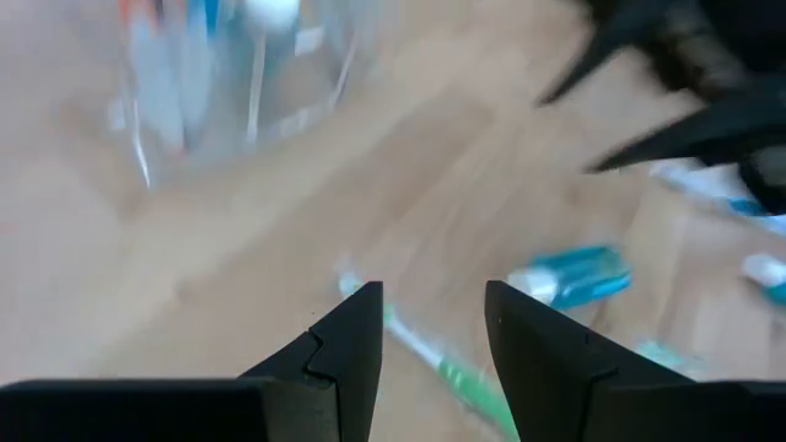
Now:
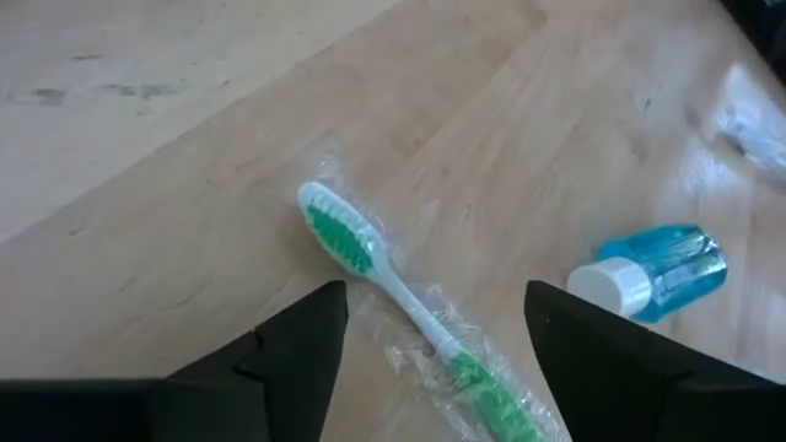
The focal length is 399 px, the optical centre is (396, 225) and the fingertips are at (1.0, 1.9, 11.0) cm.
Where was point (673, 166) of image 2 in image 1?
[604, 205]
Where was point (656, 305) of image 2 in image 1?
[561, 296]
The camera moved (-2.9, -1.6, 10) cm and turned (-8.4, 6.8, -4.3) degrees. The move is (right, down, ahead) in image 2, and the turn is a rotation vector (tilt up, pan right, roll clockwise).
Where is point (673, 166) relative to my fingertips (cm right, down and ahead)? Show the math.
In image 1: (604, 205)
Lens distortion: small
Corrected for the turn = (604, 205) rotated by (8.4, -6.8, 4.3) degrees = (553, 162)
Disparity in x = 553 - 673 = -120 px
Pixels from centre = 553 - 396 = 157 px
Depth = (focal length · move right - pixels from centre · move ahead) / disparity = (399 · (-2.9) - 157 · 10) / (-120) = (-1157.1 - 1570) / (-120) = -2727.1 / (-120) = 22.7 cm
Right of the camera ≈ 15.9 cm
Down from the camera ≈ -3.4 cm
Offset = (right, down, depth) - fingertips = (15.9, -3.4, 22.7) - (1.0, 1.9, 11.0) = (14.9, -5.3, 11.7) cm
Between the fingers? no
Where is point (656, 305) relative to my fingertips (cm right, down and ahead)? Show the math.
In image 1: (561, 296)
Lens distortion: small
Corrected for the turn = (561, 296) rotated by (8.4, -6.8, 4.3) degrees = (502, 245)
Disparity in x = 502 - 656 = -154 px
Pixels from centre = 502 - 396 = 106 px
Depth = (focal length · move right - pixels from centre · move ahead) / disparity = (399 · (-2.9) - 106 · 10) / (-154) = (-1157.1 - 1060) / (-154) = -2217.1 / (-154) = 14.4 cm
Right of the camera = (x - centre x) · depth / focal length = (656 - 396) · 14.4 / 399 = 9.4 cm
Down from the camera = (y - centre y) · depth / focal length = (305 - 225) · 14.4 / 399 = 2.9 cm
Offset = (right, down, depth) - fingertips = (9.4, 2.9, 14.4) - (1.0, 1.9, 11.0) = (8.4, 1.0, 3.4) cm
Between the fingers? no
